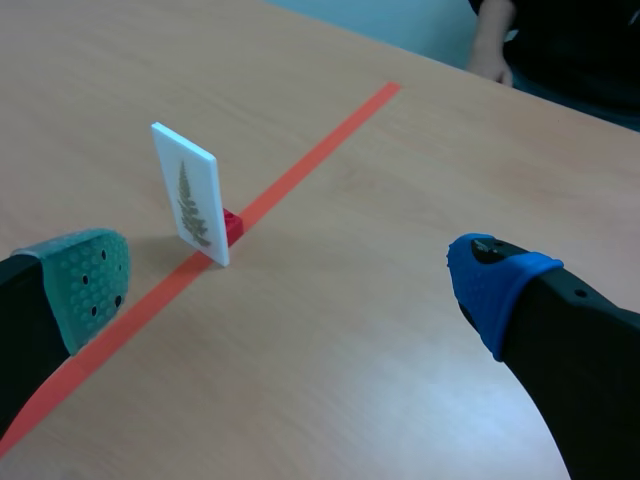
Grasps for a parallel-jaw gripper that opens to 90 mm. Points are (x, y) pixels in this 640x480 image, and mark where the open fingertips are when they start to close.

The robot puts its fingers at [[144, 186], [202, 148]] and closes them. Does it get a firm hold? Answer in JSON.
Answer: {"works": true}

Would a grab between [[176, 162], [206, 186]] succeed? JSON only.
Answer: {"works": false, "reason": "too_narrow"}

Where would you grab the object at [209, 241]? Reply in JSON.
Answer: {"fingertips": [[145, 153], [232, 205]]}

